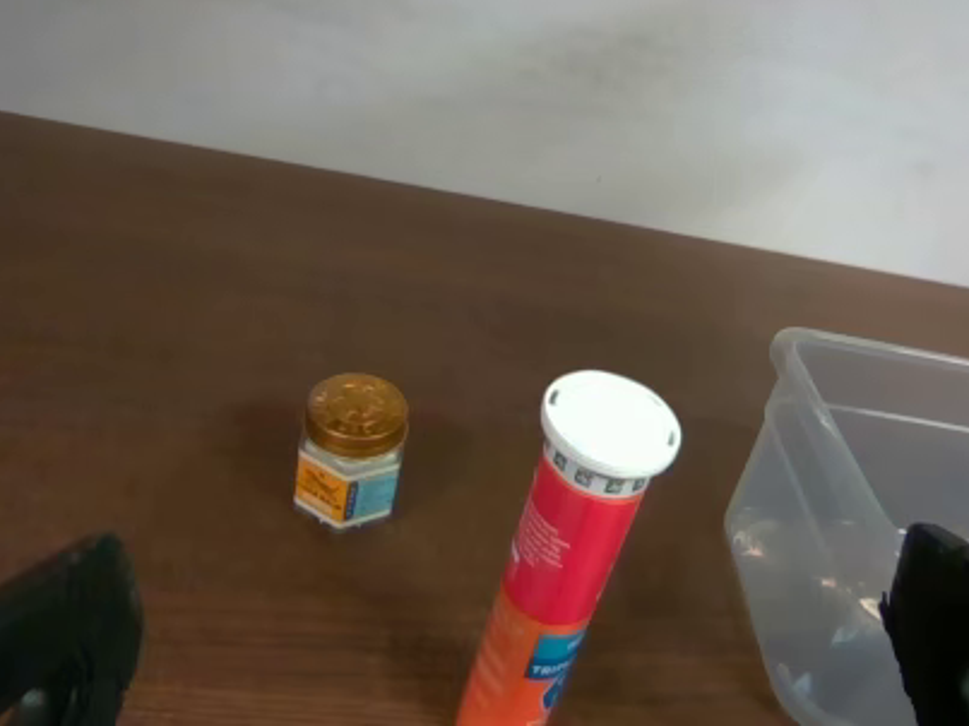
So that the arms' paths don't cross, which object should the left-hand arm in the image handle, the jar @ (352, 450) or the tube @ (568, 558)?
the jar
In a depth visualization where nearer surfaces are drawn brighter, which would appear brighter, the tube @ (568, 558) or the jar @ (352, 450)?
the tube
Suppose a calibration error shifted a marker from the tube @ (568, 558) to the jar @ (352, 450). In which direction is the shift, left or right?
left
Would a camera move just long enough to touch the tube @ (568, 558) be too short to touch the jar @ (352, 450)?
yes
